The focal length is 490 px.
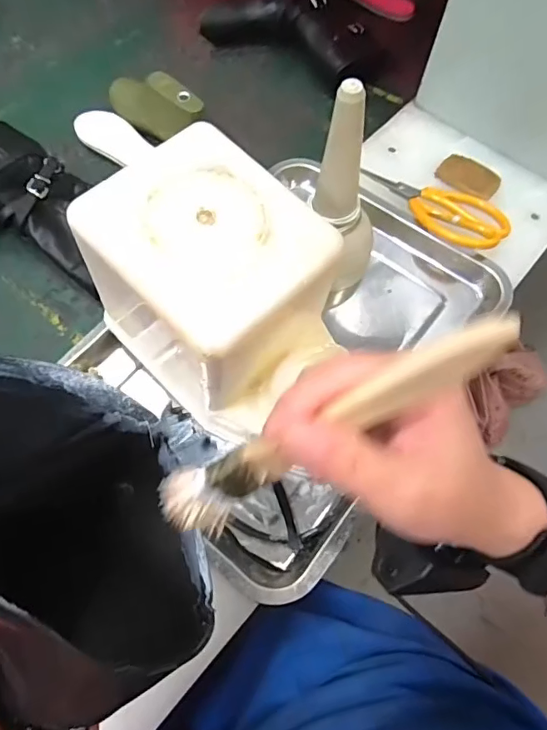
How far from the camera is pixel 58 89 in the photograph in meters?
0.678

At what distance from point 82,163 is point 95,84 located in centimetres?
13.8

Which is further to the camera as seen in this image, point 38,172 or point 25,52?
point 25,52

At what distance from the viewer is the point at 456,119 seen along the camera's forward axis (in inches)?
24.59

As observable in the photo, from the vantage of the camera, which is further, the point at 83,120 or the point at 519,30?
the point at 83,120

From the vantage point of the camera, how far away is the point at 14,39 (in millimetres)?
729

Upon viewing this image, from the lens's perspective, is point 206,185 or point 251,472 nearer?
point 251,472

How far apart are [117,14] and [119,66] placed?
136 mm

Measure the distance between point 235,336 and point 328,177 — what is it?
19.5 centimetres

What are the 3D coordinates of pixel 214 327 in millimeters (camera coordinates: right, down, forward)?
(-36, -22, 294)

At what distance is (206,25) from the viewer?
27.70 inches

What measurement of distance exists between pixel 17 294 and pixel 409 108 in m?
0.534

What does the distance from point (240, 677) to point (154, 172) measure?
0.415 meters

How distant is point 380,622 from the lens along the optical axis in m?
0.424

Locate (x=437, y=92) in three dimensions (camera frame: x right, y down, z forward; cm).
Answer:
(20.1, -33.4, 60.7)

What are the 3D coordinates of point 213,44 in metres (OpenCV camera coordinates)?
(-0.092, -0.487, 0.742)

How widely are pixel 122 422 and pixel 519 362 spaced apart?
3.879 feet

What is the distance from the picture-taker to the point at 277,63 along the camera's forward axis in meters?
0.729

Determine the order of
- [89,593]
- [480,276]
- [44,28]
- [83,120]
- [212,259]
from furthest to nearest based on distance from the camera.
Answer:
[44,28]
[83,120]
[480,276]
[212,259]
[89,593]

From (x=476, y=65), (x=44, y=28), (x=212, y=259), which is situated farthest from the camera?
(x=44, y=28)

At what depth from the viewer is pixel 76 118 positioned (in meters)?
0.656

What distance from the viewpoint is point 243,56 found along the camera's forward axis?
73.5 cm

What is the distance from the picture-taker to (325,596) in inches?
17.36
